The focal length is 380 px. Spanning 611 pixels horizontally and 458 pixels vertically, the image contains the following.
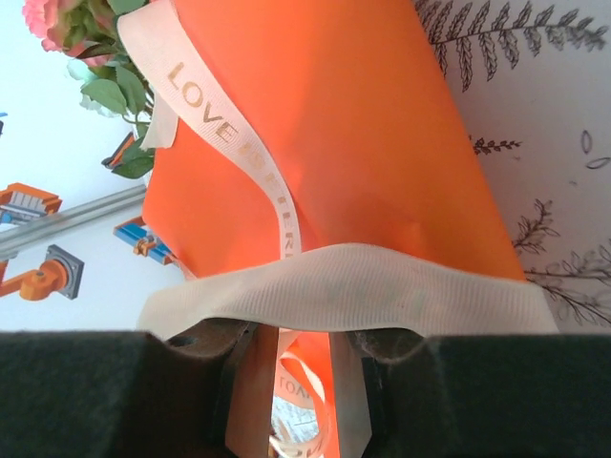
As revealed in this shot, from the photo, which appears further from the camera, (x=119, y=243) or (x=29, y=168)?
(x=119, y=243)

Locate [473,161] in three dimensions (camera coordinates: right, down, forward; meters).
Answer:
(0.043, -0.017, 0.098)

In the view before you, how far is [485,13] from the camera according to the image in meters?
0.09

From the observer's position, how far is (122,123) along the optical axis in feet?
2.15

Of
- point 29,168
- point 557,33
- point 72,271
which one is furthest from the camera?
point 72,271

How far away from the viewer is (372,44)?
0.313 feet

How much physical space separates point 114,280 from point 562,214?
2.732 ft

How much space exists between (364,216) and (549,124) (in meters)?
0.05

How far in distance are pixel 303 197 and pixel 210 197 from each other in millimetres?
109

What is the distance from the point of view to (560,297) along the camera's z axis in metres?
0.11

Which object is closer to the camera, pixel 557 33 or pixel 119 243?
pixel 557 33

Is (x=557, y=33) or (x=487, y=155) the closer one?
(x=557, y=33)

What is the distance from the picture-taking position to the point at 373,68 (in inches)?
3.81

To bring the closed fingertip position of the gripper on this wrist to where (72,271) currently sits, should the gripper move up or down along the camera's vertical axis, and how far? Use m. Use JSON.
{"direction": "down", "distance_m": 0.071}

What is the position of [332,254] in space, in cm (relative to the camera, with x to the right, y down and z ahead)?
(0.7, 0.7, 10.3)

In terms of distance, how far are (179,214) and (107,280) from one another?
0.61 m

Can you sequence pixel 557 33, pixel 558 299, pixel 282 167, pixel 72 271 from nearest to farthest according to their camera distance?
1. pixel 557 33
2. pixel 558 299
3. pixel 282 167
4. pixel 72 271

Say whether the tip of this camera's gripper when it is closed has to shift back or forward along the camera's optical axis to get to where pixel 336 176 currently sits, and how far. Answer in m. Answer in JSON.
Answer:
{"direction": "back", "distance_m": 0.036}

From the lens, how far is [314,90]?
0.353 ft

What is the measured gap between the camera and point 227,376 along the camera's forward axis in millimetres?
57

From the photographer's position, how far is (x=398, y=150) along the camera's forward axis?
0.325ft

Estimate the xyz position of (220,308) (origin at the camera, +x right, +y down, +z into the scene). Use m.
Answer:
(-0.023, 0.021, 0.099)

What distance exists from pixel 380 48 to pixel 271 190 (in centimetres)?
7.3

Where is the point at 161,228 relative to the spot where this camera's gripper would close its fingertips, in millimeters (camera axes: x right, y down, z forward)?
(-114, -18, 150)

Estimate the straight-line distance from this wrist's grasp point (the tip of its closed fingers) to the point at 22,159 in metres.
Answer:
0.67

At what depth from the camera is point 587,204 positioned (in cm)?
9.1

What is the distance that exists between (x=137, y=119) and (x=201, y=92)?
0.24 m
